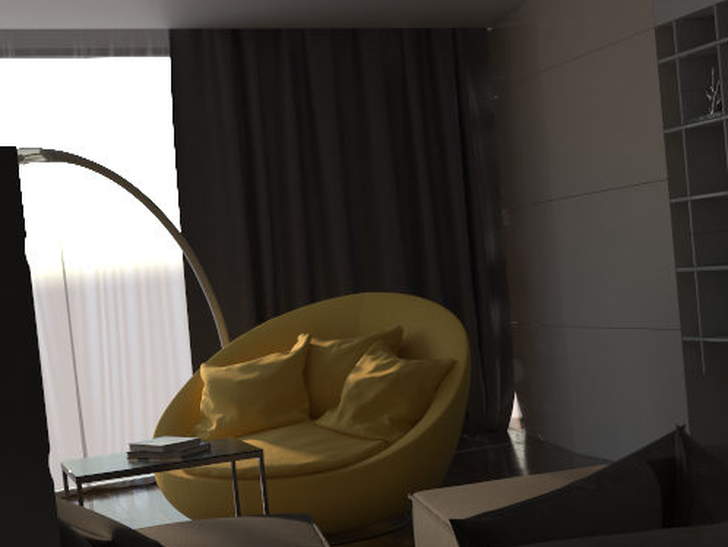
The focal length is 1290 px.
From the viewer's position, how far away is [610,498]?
6.72 ft

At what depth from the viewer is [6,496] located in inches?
47.9

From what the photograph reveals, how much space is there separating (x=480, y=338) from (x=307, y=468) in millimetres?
3040

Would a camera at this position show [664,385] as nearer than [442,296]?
Yes

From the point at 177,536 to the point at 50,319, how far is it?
3.93 meters

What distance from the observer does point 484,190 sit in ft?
26.2

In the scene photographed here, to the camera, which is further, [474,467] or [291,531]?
[474,467]

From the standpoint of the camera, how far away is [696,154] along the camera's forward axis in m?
5.74

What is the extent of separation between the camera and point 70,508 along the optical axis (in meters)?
2.99

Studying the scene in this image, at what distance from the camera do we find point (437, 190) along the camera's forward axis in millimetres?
7905

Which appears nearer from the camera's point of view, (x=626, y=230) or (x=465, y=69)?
(x=626, y=230)

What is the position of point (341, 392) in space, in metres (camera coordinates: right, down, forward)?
(-0.10, 0.53, 5.70)

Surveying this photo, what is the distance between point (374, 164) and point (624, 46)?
1.97 meters

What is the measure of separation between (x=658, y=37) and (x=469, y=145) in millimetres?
2133

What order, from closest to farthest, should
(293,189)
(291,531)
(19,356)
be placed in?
(19,356) → (291,531) → (293,189)

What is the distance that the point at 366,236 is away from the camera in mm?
7727

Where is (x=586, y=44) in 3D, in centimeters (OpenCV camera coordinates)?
(113, -116, 648)

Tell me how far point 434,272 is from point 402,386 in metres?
2.49

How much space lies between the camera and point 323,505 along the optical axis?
5.09 meters

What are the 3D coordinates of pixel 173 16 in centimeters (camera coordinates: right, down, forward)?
(-97, -132, 675)

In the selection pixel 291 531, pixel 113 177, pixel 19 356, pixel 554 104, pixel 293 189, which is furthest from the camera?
pixel 293 189

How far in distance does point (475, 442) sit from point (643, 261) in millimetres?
2086

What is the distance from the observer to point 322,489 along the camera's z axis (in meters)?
5.08
